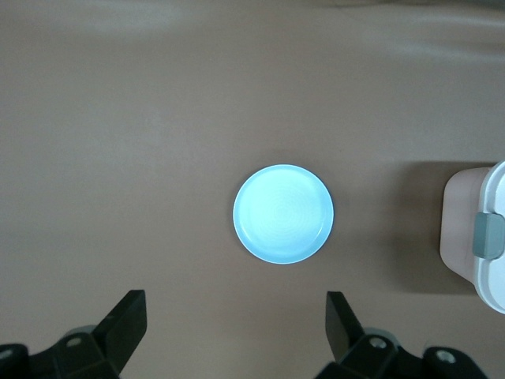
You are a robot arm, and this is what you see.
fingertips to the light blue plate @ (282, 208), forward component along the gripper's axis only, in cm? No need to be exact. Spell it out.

Forty-two centimetres.

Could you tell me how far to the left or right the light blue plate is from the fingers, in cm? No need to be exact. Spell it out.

Right six centimetres.

